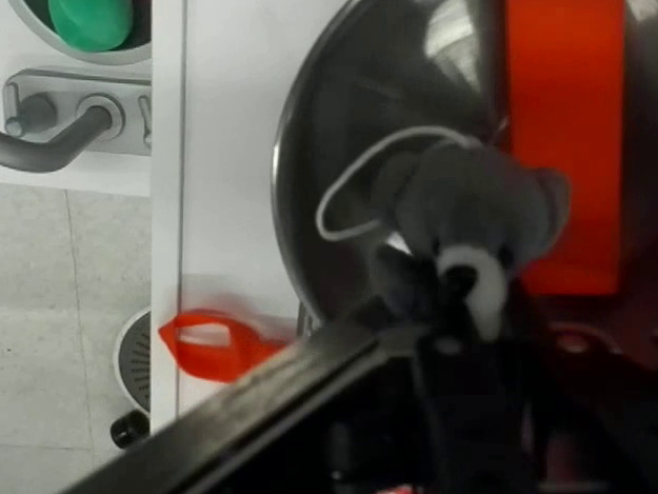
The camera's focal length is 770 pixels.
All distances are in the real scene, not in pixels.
What is the distance between the spot at (585,1) and the spot at (312,153), measured point to point?
around 7.6 cm
Okay, how far behind the grey bear at (471,197) does the orange block at (569,119) sit?
around 4.4 cm
Measure how far the grey bear at (471,197) and the spot at (98,57) are from each other.
around 51.1 cm
Give me the range from the camera to the spot at (98,57).
around 59.9 cm
Compare the spot at (343,486) with the spot at (510,203): which one is closer to the camera?
the spot at (343,486)
What's the z-distance of the spot at (585,1) from the camera?
around 18.6 cm
What depth would a depth sensor at the camera report for the spot at (312,153)?
around 19.3 cm
